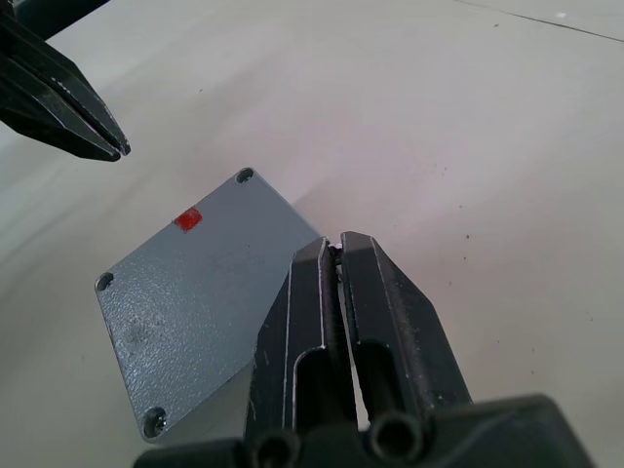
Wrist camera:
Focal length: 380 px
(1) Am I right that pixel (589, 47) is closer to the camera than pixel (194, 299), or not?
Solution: No
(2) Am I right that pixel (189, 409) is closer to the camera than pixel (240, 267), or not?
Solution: Yes
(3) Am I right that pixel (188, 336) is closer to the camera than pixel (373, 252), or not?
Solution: No
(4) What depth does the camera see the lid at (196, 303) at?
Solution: 0.121 metres
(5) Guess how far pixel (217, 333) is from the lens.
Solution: 0.112 metres
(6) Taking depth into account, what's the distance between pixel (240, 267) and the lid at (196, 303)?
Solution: 0.018 metres
